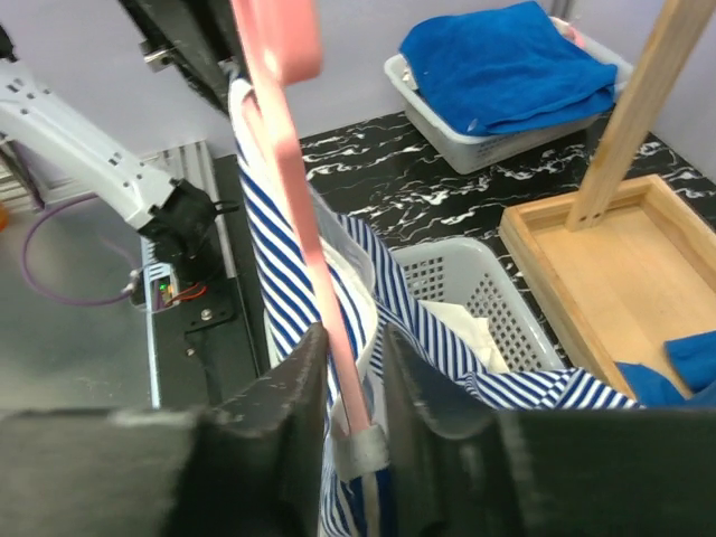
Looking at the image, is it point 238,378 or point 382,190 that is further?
point 382,190

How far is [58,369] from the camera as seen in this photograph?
0.565 metres

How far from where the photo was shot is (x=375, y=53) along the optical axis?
2.586ft

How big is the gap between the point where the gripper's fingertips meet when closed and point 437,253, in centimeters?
37.3

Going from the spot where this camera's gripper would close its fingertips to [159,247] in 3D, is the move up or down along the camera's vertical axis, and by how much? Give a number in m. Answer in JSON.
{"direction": "up", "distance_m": 0.051}

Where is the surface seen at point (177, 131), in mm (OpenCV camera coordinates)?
(-337, -258, 792)

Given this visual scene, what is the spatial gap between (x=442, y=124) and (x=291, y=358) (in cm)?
59.9

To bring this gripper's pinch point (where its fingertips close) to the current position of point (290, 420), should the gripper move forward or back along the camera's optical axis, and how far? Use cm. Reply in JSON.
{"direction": "back", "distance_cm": 7.9}

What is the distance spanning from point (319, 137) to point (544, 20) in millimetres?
441

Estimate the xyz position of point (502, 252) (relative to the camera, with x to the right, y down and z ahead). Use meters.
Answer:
(0.201, -0.030, 0.627)

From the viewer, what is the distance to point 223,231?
2.229 ft

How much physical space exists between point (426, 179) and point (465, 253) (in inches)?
10.03

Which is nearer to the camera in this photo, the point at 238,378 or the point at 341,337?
the point at 341,337

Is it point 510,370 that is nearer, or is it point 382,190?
point 510,370

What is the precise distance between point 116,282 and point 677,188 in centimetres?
86.9

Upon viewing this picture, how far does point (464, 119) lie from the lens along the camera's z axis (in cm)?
64.7

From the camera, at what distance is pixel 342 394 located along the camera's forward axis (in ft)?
0.432

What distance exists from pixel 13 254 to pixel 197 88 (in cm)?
63.1

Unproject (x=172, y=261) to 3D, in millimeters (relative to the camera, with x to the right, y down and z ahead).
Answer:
(-242, -15, 557)

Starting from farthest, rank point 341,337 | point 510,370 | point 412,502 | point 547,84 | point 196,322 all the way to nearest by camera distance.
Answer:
point 547,84 → point 196,322 → point 510,370 → point 341,337 → point 412,502

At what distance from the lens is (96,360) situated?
1.865 ft

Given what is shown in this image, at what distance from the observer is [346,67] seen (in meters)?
0.793

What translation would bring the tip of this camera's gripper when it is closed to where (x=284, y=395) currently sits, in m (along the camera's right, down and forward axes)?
(-0.013, 0.004, -0.065)

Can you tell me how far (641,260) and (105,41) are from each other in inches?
32.81

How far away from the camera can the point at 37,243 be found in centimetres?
70.2

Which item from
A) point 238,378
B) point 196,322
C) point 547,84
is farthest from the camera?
point 547,84

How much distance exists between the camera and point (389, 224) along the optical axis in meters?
0.672
